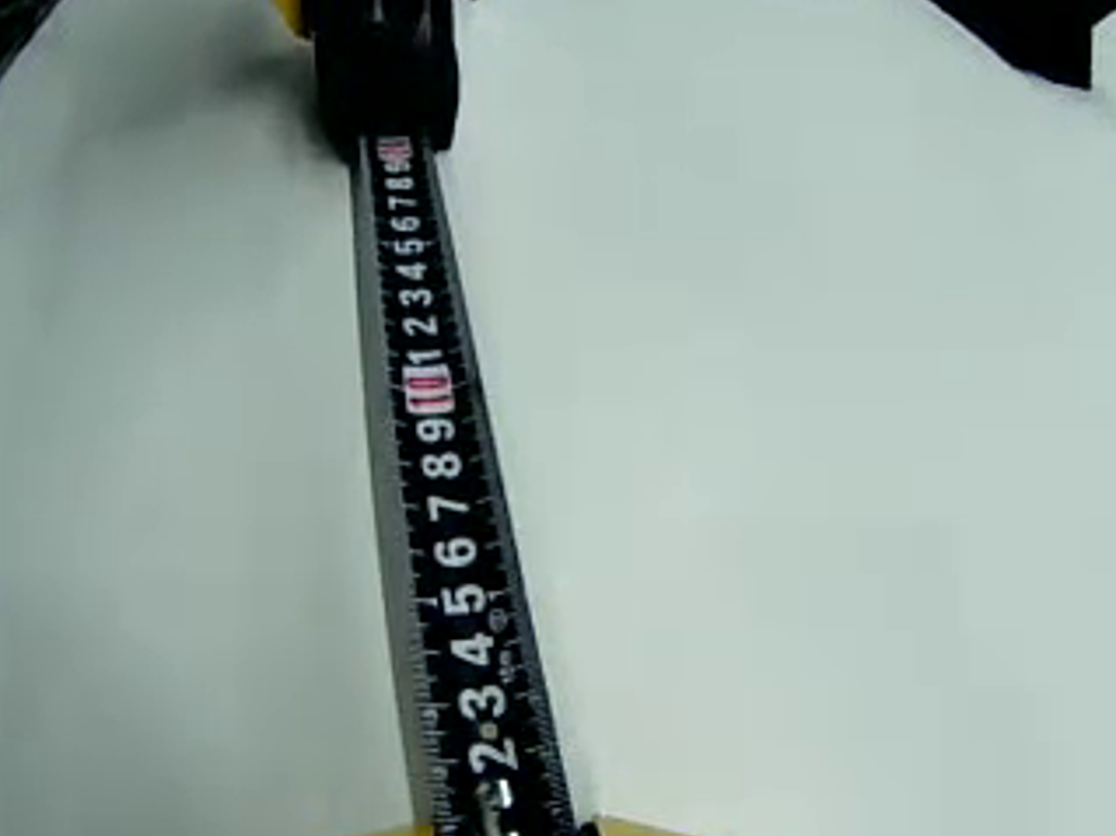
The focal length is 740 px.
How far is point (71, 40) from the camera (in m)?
0.315
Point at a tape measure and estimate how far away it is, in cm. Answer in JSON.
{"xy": [470, 669], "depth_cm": 13.3}
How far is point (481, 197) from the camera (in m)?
0.215
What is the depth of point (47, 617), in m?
0.147
